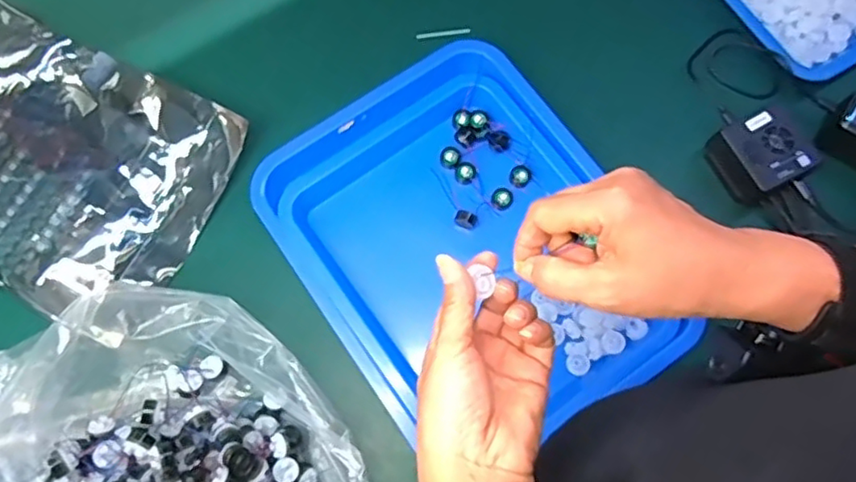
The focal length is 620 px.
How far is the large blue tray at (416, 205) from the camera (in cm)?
60.2
